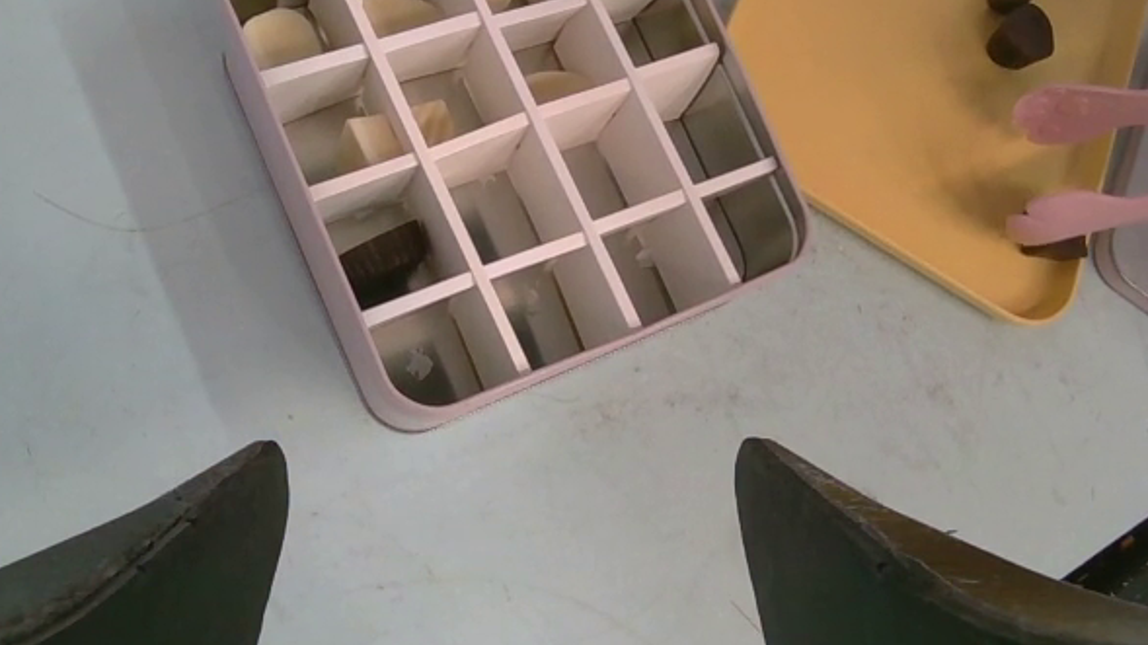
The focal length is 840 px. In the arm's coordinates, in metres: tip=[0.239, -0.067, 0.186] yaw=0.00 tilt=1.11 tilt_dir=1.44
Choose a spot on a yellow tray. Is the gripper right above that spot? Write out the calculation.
Yellow tray: at (864, 22)
Spot straight below the gripper: (395, 499)
Gap right in the picture ≈ 0.234 m
Gap up in the picture ≈ 0.245 m
Picture right, in the arm's axes = (cos(yaw), sin(yaw)) = (cos(0.00), sin(0.00)) = (1.000, 0.000)
Picture up, in the arm's axes = (-sin(yaw), cos(yaw)) = (0.000, 1.000)
Move = gap right × picture right + gap up × picture up = 0.234 × (1.000, 0.000) + 0.245 × (0.000, 1.000) = (0.234, 0.245) m
New position = tip + move = (0.239, -0.067) + (0.234, 0.245) = (0.473, 0.178) m
Length of the move = √(0.234² + 0.245²) = 0.339 m
Lined up (within 0.02 m)? 0.339 ≥ 0.02, so no
